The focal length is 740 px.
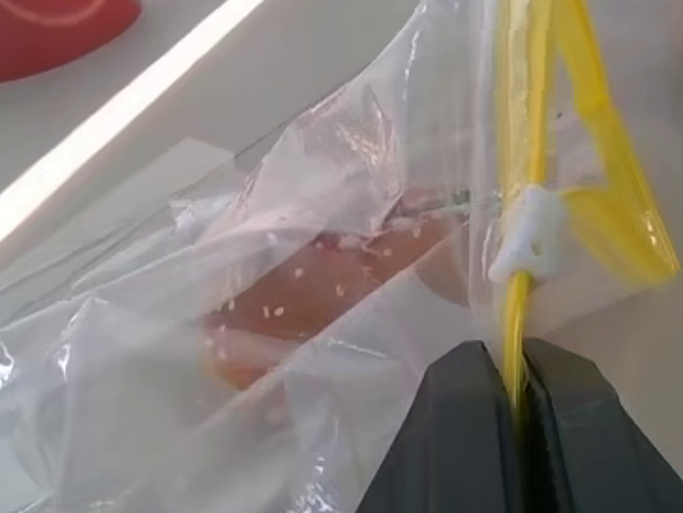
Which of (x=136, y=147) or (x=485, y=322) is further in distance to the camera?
(x=136, y=147)

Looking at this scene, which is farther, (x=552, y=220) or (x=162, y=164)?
(x=162, y=164)

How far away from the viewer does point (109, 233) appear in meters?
0.269

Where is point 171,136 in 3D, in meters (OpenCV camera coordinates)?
(-0.069, -0.049, 0.320)

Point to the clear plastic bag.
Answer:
(303, 282)

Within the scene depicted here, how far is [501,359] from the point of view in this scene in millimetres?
86

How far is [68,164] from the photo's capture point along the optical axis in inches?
12.72

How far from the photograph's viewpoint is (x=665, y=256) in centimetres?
16.9

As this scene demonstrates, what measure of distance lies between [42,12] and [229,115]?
0.522 feet

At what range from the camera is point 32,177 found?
32.1 centimetres

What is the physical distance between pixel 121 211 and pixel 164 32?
0.177 m

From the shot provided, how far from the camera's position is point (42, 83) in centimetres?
40.7

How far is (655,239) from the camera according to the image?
0.166 meters

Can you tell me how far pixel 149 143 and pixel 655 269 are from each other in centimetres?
22.3

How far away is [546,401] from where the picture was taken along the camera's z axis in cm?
7.3

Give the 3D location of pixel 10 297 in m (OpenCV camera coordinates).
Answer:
(-0.106, 0.014, 0.252)

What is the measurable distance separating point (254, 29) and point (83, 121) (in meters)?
0.099
